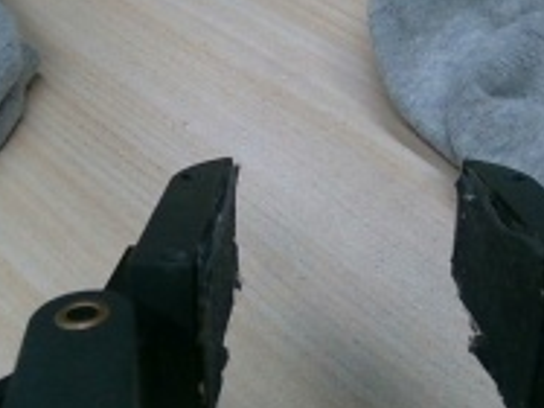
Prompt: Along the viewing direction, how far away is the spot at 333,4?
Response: Approximately 19.0 cm.

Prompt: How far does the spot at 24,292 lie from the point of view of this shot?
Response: The spot at 24,292 sits about 14.9 cm away.

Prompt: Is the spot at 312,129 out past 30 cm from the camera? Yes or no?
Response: no

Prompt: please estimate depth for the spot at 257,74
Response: 17.8 cm or so.

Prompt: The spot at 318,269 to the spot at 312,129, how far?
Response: The distance is about 4.0 cm.

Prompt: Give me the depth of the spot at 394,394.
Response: It's about 13.1 cm away.

